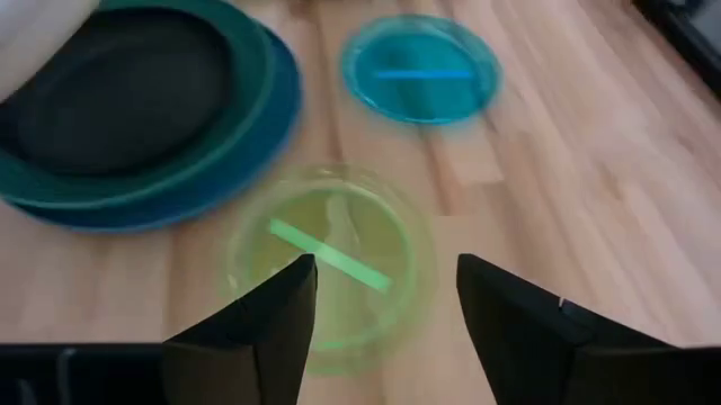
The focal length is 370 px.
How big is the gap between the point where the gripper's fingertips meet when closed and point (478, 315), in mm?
28

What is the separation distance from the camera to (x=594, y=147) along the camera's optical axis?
336 mm

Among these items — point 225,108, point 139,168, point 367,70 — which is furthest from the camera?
point 367,70

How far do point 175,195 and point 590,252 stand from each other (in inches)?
12.56

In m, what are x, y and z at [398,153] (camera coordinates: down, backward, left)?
(-0.045, -0.320, -0.034)

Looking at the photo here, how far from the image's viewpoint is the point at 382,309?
251 mm

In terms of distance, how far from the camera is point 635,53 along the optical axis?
40.6cm

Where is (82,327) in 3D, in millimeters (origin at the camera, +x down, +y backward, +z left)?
(80, -235, 180)

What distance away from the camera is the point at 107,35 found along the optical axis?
0.339m

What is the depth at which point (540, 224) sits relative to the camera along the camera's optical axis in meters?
0.292

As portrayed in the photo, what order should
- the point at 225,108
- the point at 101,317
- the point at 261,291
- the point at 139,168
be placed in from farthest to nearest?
the point at 225,108 → the point at 139,168 → the point at 101,317 → the point at 261,291

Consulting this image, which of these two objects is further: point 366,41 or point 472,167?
point 366,41

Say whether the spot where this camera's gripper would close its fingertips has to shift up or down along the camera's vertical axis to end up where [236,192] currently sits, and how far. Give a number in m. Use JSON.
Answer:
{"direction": "up", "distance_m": 0.028}

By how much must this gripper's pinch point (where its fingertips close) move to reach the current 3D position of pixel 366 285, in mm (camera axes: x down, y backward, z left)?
(39, -150, 6)

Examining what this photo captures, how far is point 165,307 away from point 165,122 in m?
0.150

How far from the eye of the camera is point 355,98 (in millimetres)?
351

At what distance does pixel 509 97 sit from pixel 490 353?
0.334 m

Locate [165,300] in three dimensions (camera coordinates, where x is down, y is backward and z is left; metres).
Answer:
(0.066, -0.246, 0.132)

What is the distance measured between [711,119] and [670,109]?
0.124 feet

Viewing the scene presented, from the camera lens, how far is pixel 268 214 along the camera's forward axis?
283 mm

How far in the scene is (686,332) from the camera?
25.4 cm

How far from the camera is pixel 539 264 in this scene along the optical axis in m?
0.274

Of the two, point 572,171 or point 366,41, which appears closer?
point 572,171

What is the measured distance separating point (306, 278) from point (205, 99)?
27.2 centimetres

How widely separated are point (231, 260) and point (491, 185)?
21.7 centimetres

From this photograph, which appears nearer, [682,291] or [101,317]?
[101,317]

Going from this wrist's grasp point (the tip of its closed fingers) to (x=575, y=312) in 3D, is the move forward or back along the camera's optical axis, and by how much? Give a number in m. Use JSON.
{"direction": "back", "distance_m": 0.039}
